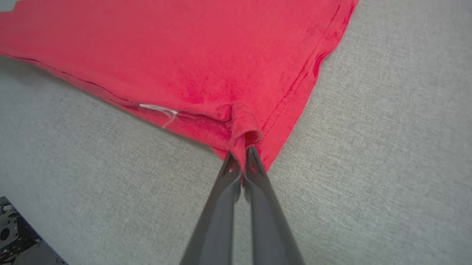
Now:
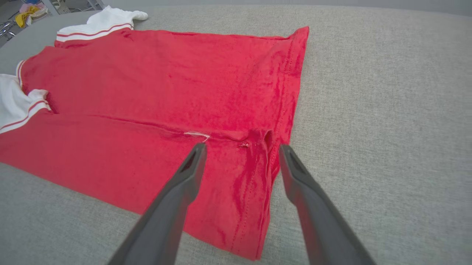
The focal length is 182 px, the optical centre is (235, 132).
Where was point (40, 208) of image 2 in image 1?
[59, 116]
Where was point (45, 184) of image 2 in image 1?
[67, 93]
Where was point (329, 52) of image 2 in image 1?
[400, 18]
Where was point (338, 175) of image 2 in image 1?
[385, 145]
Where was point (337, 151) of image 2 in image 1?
[389, 121]
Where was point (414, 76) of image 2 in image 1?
out of view
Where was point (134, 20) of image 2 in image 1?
out of view
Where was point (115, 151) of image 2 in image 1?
[145, 73]
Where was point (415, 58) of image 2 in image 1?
out of view
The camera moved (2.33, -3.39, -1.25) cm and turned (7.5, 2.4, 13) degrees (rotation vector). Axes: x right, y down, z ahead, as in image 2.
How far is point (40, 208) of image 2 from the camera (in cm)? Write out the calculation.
Same point in image 1: (59, 116)
Lens distortion: too large to triangulate
Depth ≈ 18.6 cm
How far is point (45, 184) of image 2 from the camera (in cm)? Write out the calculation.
Same point in image 1: (67, 93)
Lens distortion: too large to triangulate
Depth ≈ 19.6 cm
